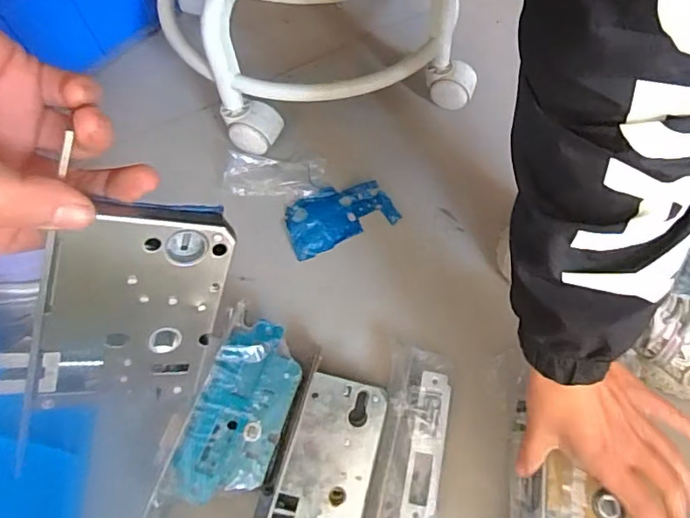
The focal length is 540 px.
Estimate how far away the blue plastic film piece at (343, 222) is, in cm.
56.2
